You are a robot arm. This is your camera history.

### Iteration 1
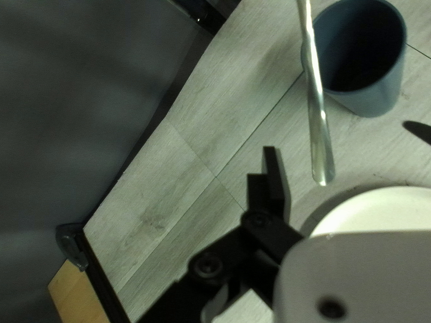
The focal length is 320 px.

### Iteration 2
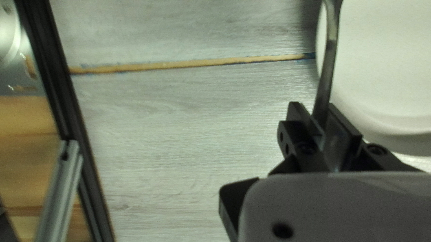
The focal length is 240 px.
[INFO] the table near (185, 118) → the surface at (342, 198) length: 21.6 centimeters
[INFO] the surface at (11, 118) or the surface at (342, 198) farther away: the surface at (11, 118)
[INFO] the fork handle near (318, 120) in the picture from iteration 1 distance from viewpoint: 17.5 centimeters
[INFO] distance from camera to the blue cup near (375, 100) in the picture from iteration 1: 29.5 centimeters
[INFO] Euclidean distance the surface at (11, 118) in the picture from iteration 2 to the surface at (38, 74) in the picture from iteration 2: 8.6 centimeters
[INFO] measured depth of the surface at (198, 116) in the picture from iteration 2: 27.4 centimeters
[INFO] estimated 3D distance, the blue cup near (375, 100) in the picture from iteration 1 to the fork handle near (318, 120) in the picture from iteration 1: 15.7 centimeters
